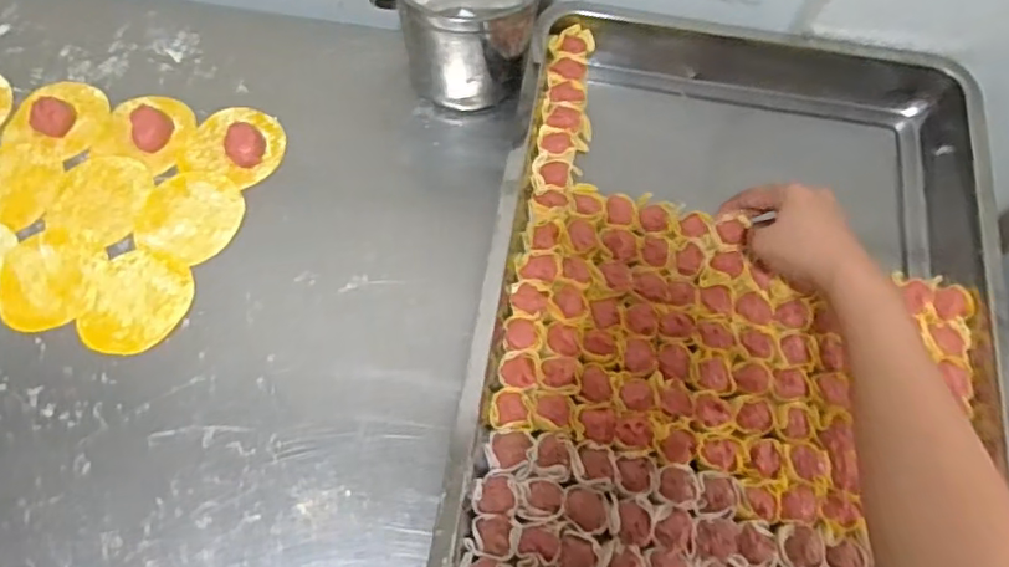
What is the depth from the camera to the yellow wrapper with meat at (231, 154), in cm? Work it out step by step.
Edges: (192, 131), (282, 160)
True size across the view ≈ 8.5 cm
Size in the image = √((282 − 192)² + (160 − 131)²) = 95 px
Focal length ≈ 730 px
Depth = focal length × true size / size in the image = 730 × 8.5 / 95 = 65.3 cm
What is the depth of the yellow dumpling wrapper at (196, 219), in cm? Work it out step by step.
Edges: (146, 199), (237, 232)
True size across the view ≈ 8.3 cm
Size in the image = √((237 − 146)² + (232 − 199)²) = 97 px
Depth = focal length × true size / size in the image = 730 × 8.3 / 97 = 62.5 cm
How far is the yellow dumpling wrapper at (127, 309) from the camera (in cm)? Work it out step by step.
Edges: (86, 303), (192, 302)
True size across the view ≈ 8.6 cm
Size in the image = √((192 − 86)² + (303 − 302)²) = 106 px
Depth = focal length × true size / size in the image = 730 × 8.6 / 106 = 59.2 cm
